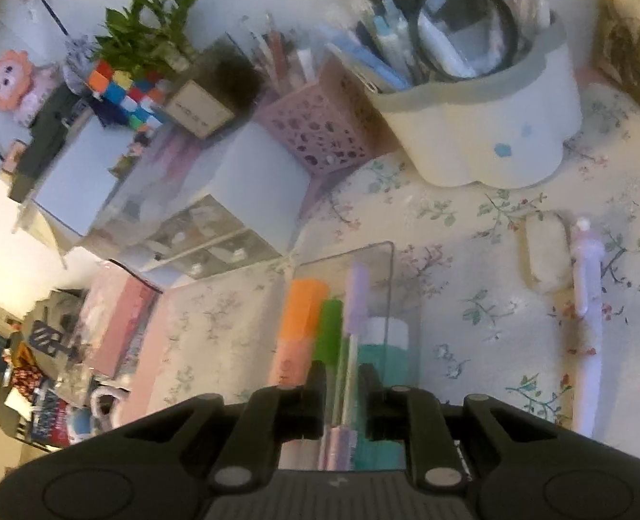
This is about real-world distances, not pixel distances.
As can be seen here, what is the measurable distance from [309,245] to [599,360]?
23.4cm

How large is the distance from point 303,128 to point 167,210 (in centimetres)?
14.6

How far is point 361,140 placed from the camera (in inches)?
12.41

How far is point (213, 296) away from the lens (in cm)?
36.1

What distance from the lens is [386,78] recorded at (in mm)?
185

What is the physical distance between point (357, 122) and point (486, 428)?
0.978 ft

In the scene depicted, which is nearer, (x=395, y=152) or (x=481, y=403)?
(x=481, y=403)

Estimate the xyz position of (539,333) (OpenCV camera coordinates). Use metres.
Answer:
(0.114, 0.037, 0.159)

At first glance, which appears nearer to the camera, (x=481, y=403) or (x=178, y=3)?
(x=481, y=403)

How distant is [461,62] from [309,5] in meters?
0.174

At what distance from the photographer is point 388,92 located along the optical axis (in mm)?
199

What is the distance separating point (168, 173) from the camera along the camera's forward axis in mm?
318

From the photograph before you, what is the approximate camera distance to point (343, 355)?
0.176 metres

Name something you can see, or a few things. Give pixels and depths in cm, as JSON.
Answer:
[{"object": "white pen holder", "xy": [483, 131], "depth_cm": 18.2}]

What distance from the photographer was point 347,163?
0.343 m

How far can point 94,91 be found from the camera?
0.289 metres

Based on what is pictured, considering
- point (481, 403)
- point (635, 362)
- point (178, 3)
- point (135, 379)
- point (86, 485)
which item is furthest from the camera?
point (135, 379)

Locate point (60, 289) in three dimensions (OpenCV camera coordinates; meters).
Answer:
(-0.945, 0.087, 1.042)
